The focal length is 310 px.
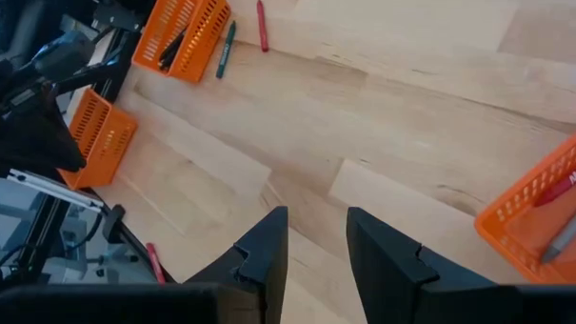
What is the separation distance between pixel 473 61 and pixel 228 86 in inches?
11.82

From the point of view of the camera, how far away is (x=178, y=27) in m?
0.51

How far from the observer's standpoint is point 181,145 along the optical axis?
46.5cm

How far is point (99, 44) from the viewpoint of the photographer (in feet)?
2.20

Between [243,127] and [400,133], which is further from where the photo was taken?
[243,127]

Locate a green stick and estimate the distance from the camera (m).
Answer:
(226, 51), 0.449 m

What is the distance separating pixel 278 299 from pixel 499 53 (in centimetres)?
29.1

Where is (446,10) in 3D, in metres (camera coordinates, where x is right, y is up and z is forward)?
(0.154, 0.147, 0.295)

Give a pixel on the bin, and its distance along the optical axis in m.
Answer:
(560,204), 0.216 m

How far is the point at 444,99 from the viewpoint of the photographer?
27.9cm

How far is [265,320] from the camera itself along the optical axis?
6.1 cm

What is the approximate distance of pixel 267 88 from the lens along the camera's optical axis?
397 mm

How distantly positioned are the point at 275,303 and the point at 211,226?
34.0cm

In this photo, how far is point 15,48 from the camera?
0.79m

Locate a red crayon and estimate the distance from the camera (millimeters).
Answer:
(262,11), 429 millimeters

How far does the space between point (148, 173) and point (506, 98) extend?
1.572 feet

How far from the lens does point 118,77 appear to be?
0.59 m

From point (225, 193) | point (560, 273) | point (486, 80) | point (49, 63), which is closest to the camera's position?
point (560, 273)

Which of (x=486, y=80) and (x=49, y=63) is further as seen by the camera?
(x=486, y=80)

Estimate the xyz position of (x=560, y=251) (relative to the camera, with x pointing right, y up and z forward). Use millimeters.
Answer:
(188, -61, 207)
